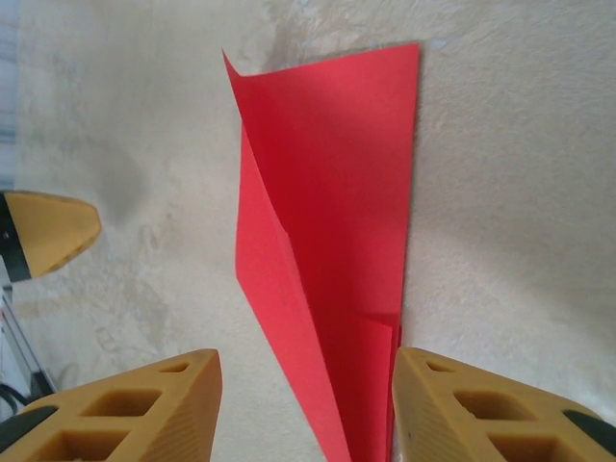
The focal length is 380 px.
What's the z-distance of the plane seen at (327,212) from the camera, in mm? ~158 millimeters
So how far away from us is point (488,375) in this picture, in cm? ~7.6 centimeters
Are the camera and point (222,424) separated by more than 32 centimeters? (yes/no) No
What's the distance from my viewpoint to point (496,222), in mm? ~117 millimeters
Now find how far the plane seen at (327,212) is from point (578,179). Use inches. ~3.4 inches
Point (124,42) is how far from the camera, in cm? ~28.2 centimeters
